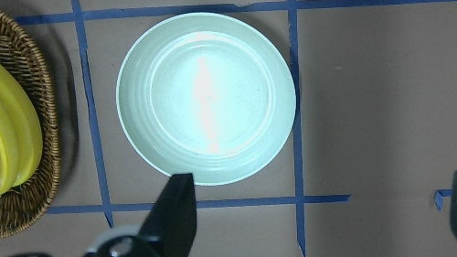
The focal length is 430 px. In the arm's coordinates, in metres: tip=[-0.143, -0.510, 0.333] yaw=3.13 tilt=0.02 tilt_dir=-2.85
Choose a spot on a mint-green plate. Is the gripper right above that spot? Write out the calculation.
Mint-green plate: at (206, 99)
Going straight down, the gripper lands at: (302, 55)
Gap right in the image: about -0.111 m
Gap up in the image: about -0.047 m
Image right, in the arm's axes = (cos(yaw), sin(yaw)) = (cos(3.13), sin(3.13)) = (-1.000, 0.012)
Image up, in the arm's axes = (-sin(yaw), cos(yaw)) = (-0.012, -1.000)
Move = gap right * image right + gap up * image up = -0.111 * (-1.000, 0.012) + (-0.047) * (-0.012, -1.000) = (0.112, 0.046) m
Target = tip + move = (-0.143, -0.510) + (0.112, 0.046) = (-0.031, -0.464) m
Distance to move = sqrt(0.112^2 + 0.046^2) = 0.121 m
Lined up (within 0.02 m)? 0.121 >= 0.02, so no
